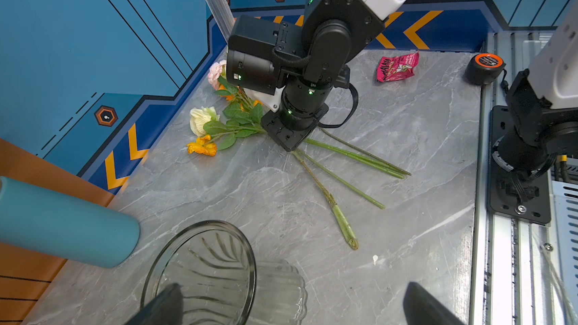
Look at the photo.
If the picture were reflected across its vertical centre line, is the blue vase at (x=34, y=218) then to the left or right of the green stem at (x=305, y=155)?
right
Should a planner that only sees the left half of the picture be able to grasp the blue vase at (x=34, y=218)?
yes
